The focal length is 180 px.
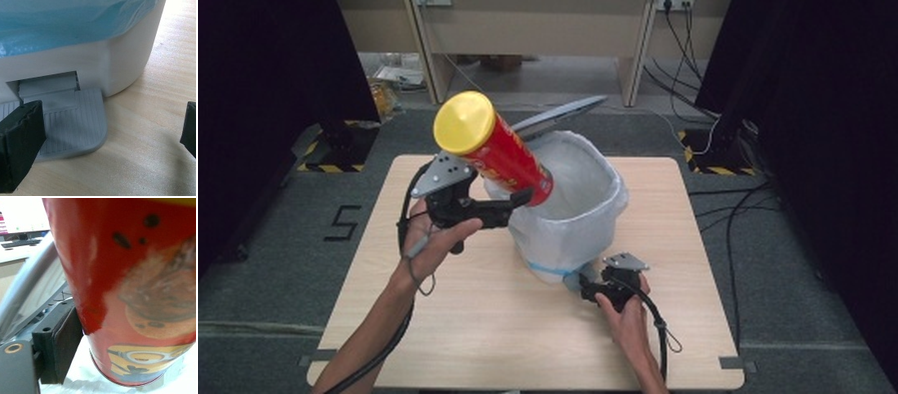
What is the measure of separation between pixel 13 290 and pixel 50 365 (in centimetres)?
7.5

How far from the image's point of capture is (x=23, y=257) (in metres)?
1.529

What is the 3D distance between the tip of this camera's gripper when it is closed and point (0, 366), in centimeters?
7.7

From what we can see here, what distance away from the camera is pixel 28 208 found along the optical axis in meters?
1.758

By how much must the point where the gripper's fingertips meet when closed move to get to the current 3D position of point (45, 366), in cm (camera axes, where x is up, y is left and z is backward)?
(-2.2, 4.8, 3.5)

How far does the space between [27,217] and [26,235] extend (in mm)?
165

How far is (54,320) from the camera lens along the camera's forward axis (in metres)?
0.079

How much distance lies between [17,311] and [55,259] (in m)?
0.052

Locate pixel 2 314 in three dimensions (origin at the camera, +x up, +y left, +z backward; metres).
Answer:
(-0.013, 0.069, -0.140)

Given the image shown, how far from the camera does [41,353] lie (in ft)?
0.236

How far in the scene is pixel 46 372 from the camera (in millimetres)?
76

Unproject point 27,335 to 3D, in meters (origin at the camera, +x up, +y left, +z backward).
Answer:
(-0.048, 0.084, -0.228)

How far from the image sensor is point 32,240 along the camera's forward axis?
178.7 cm

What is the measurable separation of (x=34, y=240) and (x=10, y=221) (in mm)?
242

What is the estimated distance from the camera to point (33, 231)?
1.851 m

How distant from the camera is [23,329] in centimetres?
23.0

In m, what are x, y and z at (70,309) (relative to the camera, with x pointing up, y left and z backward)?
(-0.006, 0.013, -0.088)

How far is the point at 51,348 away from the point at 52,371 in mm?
11

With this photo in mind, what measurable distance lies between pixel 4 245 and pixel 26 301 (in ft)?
5.644

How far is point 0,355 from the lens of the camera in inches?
2.60
